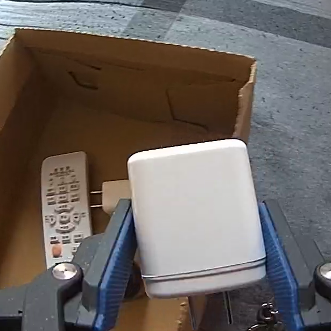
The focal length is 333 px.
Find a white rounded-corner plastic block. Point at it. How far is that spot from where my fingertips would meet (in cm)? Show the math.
Where the fingertips would meet: pixel (201, 213), depth ≈ 12.9 cm
White rounded-corner plastic block: pixel (195, 211), depth ≈ 10.2 cm
Ahead = object depth - fingertip depth = 10.2 - 12.9 = -2.7 cm
Right of the fingertips ≈ -0.2 cm
Down from the fingertips ≈ -0.8 cm
Straight-line distance = sqrt(ahead^2 + right^2 + down^2) = sqrt((-2.7)^2 + (-0.2)^2 + (-0.8)^2) = 2.8 cm
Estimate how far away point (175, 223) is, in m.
0.10
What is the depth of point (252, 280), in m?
0.10
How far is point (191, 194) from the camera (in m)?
0.10
